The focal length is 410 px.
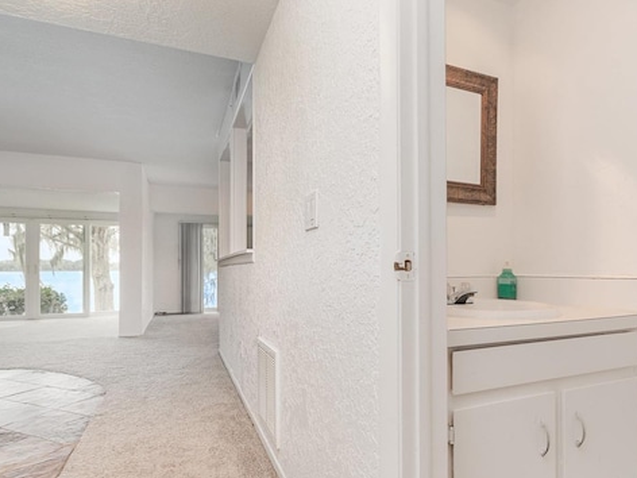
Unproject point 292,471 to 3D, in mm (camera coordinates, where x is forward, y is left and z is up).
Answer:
(1581, 99, -913)

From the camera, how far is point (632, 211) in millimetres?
1417

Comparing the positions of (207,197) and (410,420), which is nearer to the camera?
(410,420)

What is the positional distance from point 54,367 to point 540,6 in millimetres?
4738

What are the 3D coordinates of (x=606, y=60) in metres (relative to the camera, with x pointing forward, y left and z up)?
(1.53, -1.13, 0.70)

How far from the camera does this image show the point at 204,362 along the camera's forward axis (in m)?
4.07

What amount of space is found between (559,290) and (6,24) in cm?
344

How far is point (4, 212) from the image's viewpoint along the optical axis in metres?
8.28

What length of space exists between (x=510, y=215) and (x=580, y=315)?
0.78 meters

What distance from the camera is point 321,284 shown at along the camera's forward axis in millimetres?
1286

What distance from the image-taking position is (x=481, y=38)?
1.87m

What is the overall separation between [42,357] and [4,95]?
262 centimetres

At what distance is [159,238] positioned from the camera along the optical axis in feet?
28.4

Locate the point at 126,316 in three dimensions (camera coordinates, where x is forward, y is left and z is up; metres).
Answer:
(5.79, 2.61, -1.07)

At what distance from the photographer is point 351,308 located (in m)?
1.07

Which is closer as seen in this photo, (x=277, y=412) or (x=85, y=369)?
(x=277, y=412)

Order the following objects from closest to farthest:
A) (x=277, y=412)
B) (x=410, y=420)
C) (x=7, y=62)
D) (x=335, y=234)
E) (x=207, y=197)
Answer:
1. (x=410, y=420)
2. (x=335, y=234)
3. (x=277, y=412)
4. (x=7, y=62)
5. (x=207, y=197)

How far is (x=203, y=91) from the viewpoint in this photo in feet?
11.8

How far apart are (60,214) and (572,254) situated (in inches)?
366

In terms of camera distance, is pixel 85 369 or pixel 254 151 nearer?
pixel 254 151

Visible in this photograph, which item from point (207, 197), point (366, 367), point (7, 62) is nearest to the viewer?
point (366, 367)

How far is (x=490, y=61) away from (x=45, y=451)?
2.91 m

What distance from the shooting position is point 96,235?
29.2 feet
